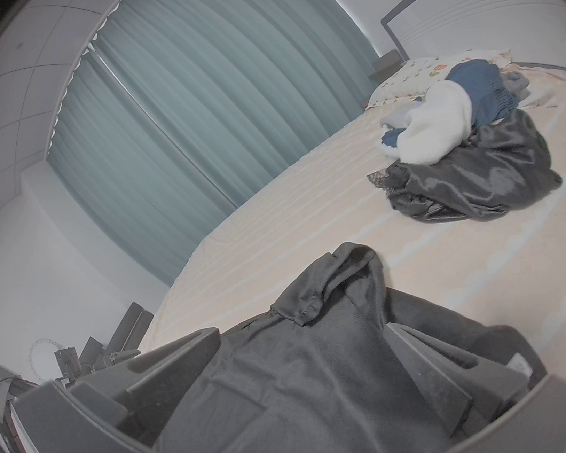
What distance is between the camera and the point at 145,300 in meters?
1.837

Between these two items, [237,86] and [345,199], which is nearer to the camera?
[345,199]

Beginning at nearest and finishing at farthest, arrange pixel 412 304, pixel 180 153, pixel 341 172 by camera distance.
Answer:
pixel 412 304 → pixel 341 172 → pixel 180 153

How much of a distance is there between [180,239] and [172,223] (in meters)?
0.196

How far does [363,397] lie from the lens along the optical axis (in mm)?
98

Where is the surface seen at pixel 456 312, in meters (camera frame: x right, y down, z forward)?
(0.134, 0.065, 0.093)

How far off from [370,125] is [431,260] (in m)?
0.691

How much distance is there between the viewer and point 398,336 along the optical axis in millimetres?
68

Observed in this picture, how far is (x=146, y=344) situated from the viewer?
1.925ft

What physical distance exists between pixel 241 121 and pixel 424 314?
5.012ft

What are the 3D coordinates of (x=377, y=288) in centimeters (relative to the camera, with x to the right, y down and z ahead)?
(9.0, 5.9, 15.3)

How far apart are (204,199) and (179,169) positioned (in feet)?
1.170

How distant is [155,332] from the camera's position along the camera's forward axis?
0.618 m

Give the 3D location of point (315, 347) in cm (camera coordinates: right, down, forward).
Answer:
(3.3, 12.7, 16.4)

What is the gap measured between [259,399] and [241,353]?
83mm

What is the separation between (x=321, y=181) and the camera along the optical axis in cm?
53.0

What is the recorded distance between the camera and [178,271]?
2.062m

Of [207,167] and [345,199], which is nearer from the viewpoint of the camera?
[345,199]

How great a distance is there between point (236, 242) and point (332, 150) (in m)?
0.541

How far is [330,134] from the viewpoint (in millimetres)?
1307

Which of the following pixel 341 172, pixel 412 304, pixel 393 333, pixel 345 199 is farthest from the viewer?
pixel 341 172

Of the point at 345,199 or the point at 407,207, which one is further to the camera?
the point at 345,199

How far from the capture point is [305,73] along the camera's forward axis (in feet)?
3.594
